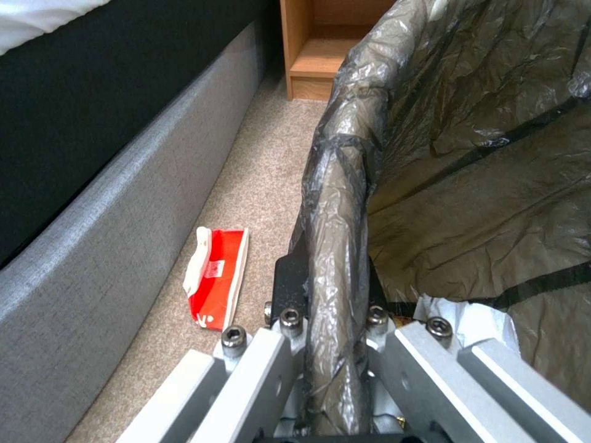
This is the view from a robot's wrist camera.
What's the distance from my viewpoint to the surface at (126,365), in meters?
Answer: 0.490 meters
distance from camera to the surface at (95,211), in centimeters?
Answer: 43.2 centimeters
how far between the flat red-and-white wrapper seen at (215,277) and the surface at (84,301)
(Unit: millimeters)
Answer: 196 millimeters
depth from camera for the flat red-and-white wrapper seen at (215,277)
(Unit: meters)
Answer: 0.540 meters
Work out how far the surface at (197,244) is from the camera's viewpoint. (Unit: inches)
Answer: 23.8 inches
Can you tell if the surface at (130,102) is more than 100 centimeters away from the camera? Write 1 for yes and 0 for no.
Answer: 0
